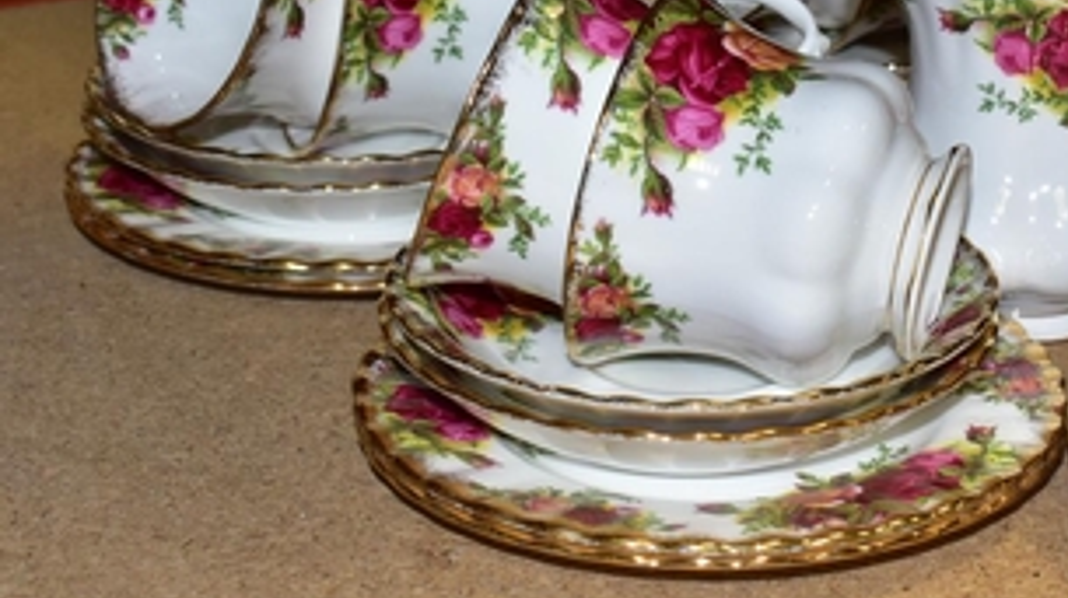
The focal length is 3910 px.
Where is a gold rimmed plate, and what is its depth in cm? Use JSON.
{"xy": [726, 512], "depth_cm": 91.0}
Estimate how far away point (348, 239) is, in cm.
103.9
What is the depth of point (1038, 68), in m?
0.996
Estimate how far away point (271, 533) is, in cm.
93.2
